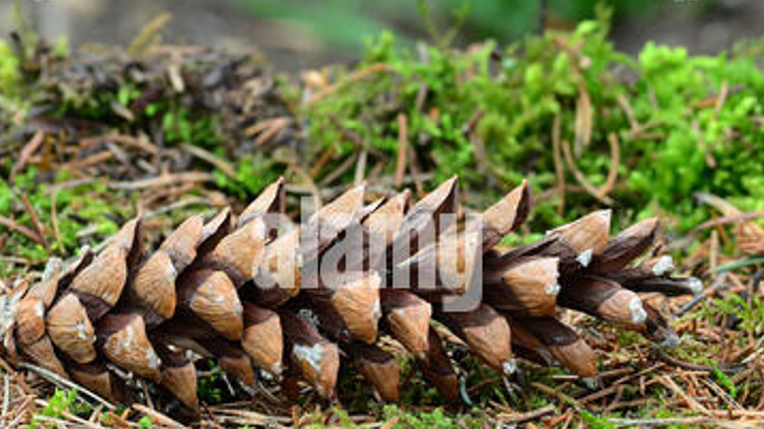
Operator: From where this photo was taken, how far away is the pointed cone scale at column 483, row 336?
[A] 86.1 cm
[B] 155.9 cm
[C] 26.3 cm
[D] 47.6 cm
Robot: C
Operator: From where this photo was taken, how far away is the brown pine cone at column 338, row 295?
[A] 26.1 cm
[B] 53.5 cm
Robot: A
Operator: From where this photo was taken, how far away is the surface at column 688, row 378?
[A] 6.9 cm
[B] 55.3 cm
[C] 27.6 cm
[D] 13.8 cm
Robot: C
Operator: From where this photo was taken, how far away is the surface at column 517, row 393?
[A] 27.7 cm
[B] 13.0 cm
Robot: A
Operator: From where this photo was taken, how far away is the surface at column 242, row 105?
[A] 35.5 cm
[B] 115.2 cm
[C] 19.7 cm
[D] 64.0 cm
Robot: A
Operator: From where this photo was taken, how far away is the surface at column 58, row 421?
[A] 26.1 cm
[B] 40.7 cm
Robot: A
